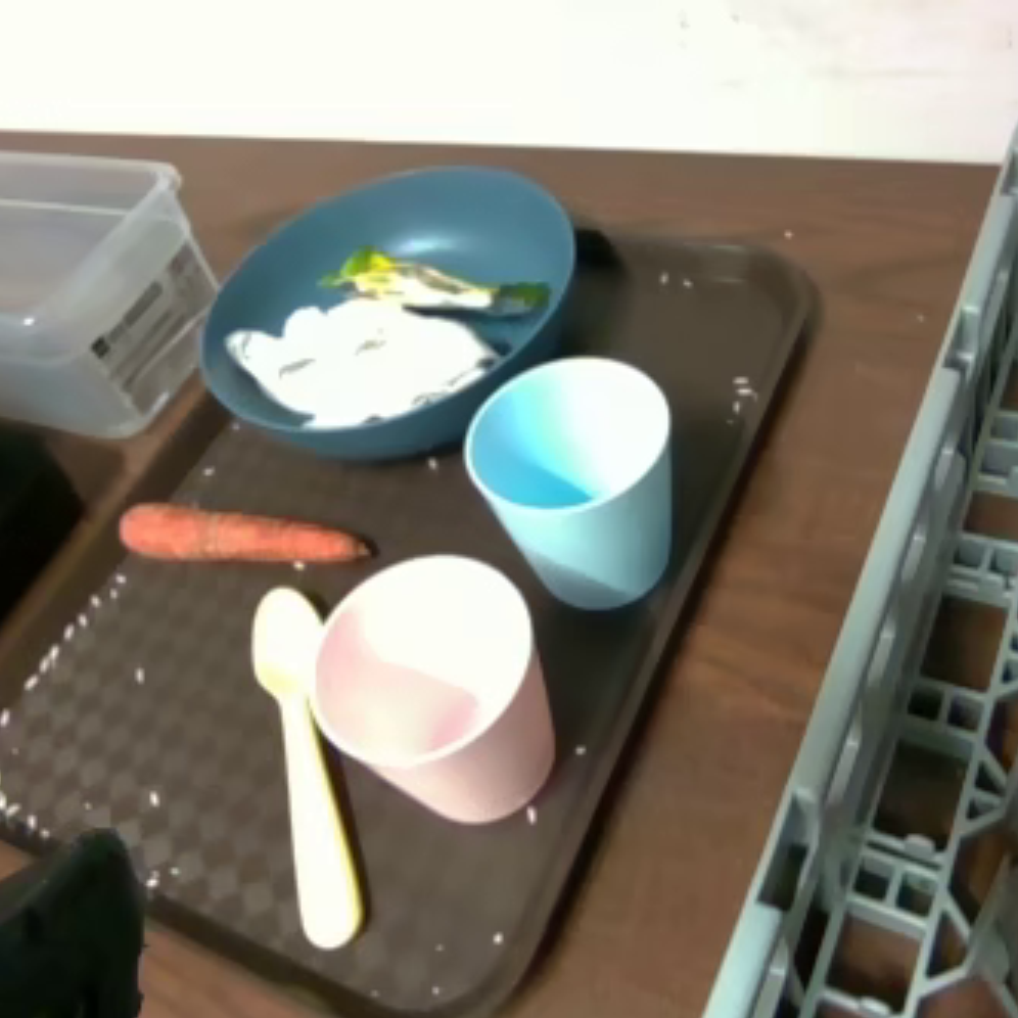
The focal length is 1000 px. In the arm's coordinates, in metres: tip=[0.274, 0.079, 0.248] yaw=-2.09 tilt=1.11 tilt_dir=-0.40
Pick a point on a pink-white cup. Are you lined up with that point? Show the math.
Pink-white cup: at (427, 694)
Where the gripper would land if lowered vertically: below the image
Offset right in the image ≈ -0.099 m
Offset up in the image ≈ 0.154 m
Image right, in the arm's axes = (cos(yaw), sin(yaw)) = (cos(-2.09), sin(-2.09)) = (-0.496, -0.868)
Image up, in the arm's axes = (-sin(yaw), cos(yaw)) = (0.868, -0.496)
Move = offset right × image right + offset up × image up = -0.099 × (-0.496, -0.868) + 0.154 × (0.868, -0.496) = (0.183, 0.010) m
Target = tip + move = (0.274, 0.079) + (0.183, 0.010) = (0.457, 0.089) m
Distance to move = √(0.183² + 0.010²) = 0.183 m
Lined up (within 0.02 m)? 0.183 ≥ 0.02, so no
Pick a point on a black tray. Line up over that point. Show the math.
Black tray: at (102, 749)
Where the gripper would land if lowered vertically: below the image
Offset right in the image ≈ -0.262 m
Offset up in the image ≈ 0.167 m
Image right, in the arm's axes = (cos(yaw), sin(yaw)) = (cos(-2.09), sin(-2.09)) = (-0.496, -0.868)
Image up, in the arm's axes = (-sin(yaw), cos(yaw)) = (0.868, -0.496)
Move = offset right × image right + offset up × image up = -0.262 × (-0.496, -0.868) + 0.167 × (0.868, -0.496) = (0.275, 0.145) m
Target = tip + move = (0.274, 0.079) + (0.275, 0.145) = (0.549, 0.224) m
Distance to move = √(0.275² + 0.145²) = 0.311 m
Lined up before moving (within 0.02 m)? 0.311 ≥ 0.02, so no
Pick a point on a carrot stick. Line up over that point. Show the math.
Carrot stick: at (164, 531)
Where the gripper would land if lowered vertically: below the image
Offset right in the image ≈ -0.244 m
Offset up in the image ≈ 0.265 m
Image right, in the arm's axes = (cos(yaw), sin(yaw)) = (cos(-2.09), sin(-2.09)) = (-0.496, -0.868)
Image up, in the arm's axes = (-sin(yaw), cos(yaw)) = (0.868, -0.496)
Move = offset right × image right + offset up × image up = -0.244 × (-0.496, -0.868) + 0.265 × (0.868, -0.496) = (0.351, 0.080) m
Target = tip + move = (0.274, 0.079) + (0.351, 0.080) = (0.625, 0.159) m
Distance to move = √(0.351² + 0.080²) = 0.360 m
Lined up before moving (within 0.02 m)? 0.360 ≥ 0.02, so no
